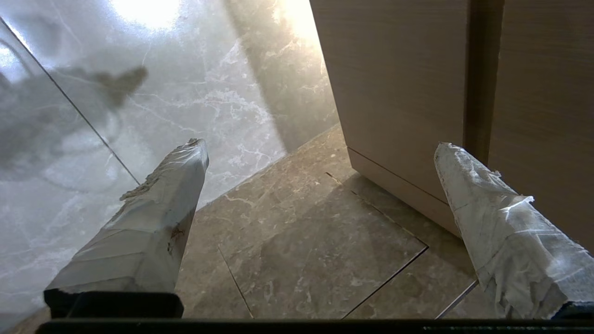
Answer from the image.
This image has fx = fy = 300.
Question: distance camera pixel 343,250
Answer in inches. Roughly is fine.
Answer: 21 inches

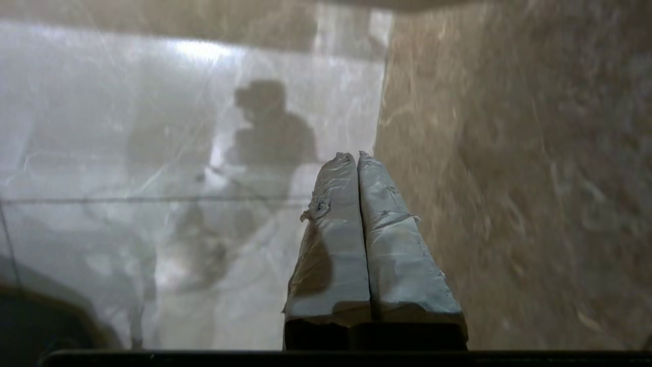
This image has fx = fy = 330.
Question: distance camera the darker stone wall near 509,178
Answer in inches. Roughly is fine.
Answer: 12 inches

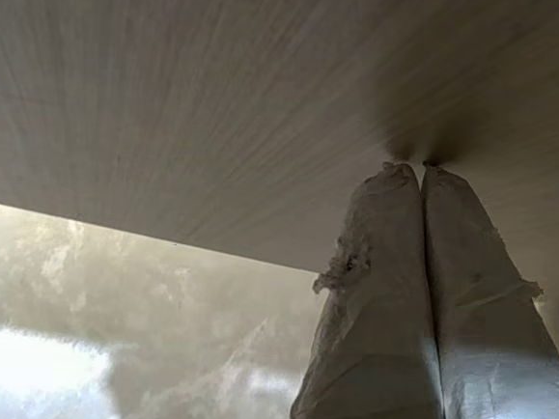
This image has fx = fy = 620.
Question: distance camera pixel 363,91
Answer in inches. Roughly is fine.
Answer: 4 inches

